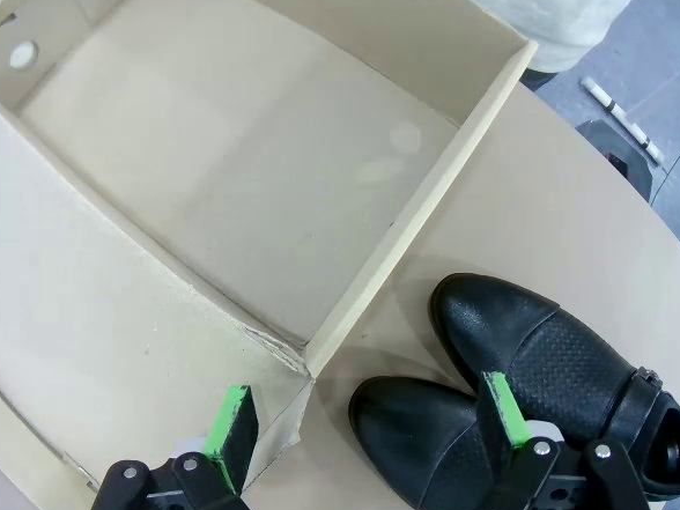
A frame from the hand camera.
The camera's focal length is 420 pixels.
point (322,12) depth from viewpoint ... 28.3 centimeters.
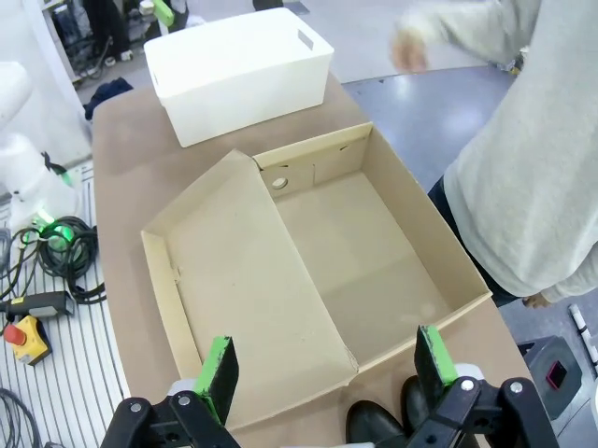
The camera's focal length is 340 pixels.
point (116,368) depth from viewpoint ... 55.3 centimeters.
